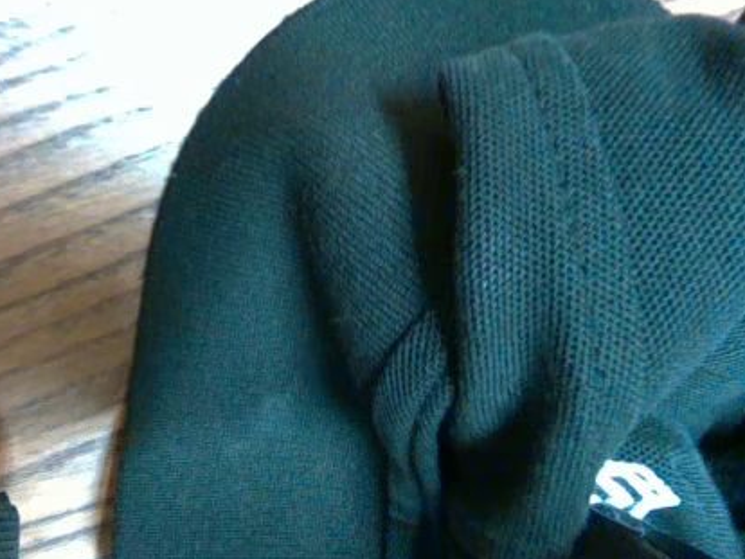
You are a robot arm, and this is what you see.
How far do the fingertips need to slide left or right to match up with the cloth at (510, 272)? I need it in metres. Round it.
Right 0.03 metres.

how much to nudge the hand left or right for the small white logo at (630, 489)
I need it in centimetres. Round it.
Right 5 centimetres.

